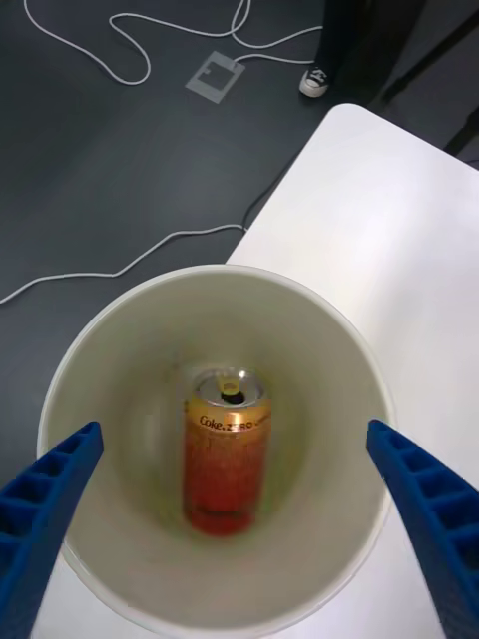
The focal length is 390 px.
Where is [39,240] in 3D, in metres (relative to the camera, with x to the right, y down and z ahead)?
(-0.661, -0.271, 1.297)

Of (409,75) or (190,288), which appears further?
(409,75)

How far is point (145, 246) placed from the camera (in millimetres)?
1330

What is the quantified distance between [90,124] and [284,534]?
1602 mm

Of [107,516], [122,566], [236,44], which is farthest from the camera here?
[236,44]

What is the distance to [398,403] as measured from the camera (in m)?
0.491

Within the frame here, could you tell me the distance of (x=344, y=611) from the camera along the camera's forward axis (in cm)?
41.6

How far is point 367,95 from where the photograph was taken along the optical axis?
5.273ft

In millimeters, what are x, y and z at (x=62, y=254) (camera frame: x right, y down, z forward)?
(-580, -223, 1290)

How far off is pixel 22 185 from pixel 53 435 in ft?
4.672

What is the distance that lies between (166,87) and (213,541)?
1.696 metres

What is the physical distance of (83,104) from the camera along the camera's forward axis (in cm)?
149.7

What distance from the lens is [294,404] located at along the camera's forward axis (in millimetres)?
348

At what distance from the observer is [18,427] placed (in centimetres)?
111.7

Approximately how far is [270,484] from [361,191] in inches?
17.25

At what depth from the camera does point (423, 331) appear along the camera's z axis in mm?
524

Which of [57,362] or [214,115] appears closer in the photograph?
[57,362]

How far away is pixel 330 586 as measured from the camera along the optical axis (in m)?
0.206

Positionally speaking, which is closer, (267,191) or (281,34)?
(267,191)

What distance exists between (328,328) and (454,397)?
339 millimetres

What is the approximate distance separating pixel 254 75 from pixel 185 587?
182.5 cm

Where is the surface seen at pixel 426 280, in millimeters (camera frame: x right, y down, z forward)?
(265, -58, 548)

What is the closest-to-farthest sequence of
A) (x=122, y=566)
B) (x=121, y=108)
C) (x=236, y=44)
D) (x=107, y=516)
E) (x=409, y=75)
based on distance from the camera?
(x=122, y=566) < (x=107, y=516) < (x=409, y=75) < (x=121, y=108) < (x=236, y=44)
